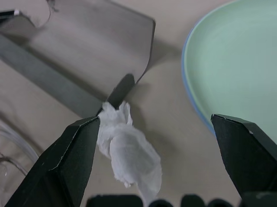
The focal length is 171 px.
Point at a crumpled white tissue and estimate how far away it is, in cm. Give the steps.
Location: (130, 151)
Edge pixels: (103, 108), (155, 197)
Apparent size = √((155 − 103)² + (197 − 108)²) = 103 px
Real size ≈ 7.7 cm
Depth = focal length × real size ÷ apparent size = 171 × 7.7 ÷ 103 = 12.8 cm
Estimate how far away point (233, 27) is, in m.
0.184
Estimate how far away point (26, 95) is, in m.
0.167
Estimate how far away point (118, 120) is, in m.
0.140
